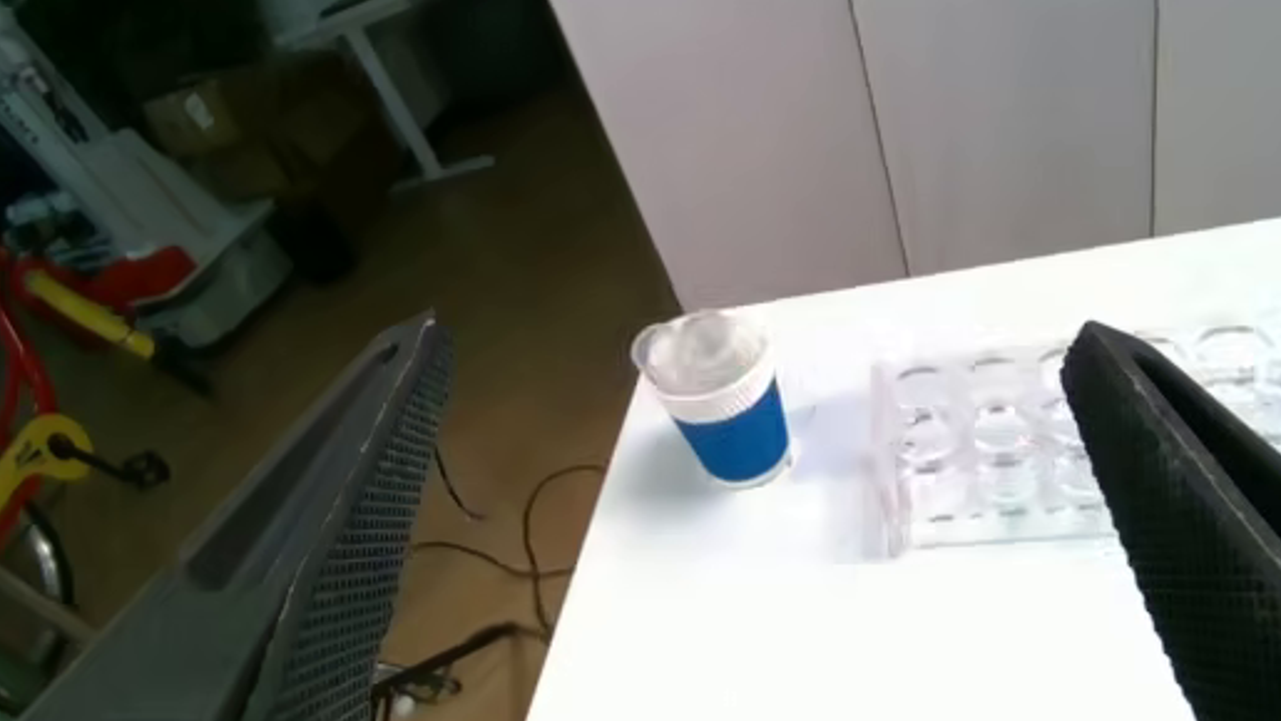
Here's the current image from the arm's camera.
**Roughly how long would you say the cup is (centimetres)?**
11.5

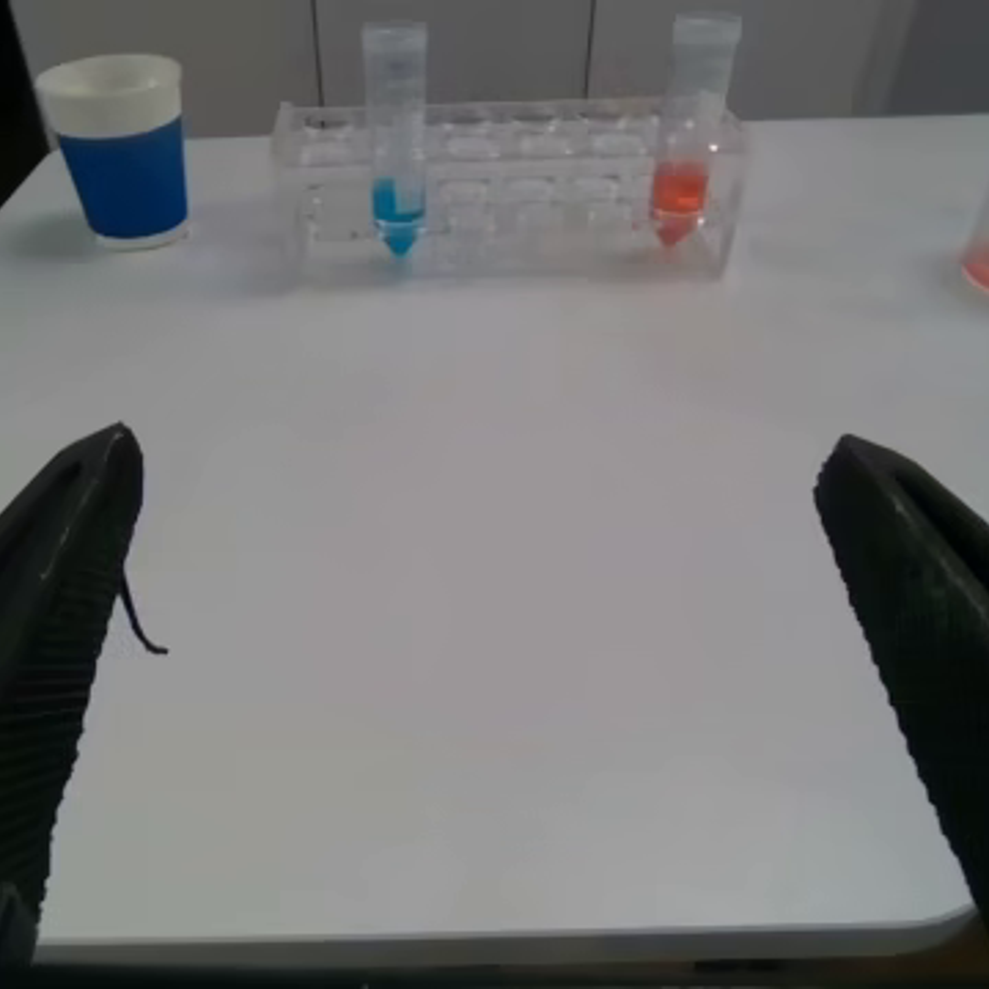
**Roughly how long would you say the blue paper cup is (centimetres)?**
10.7

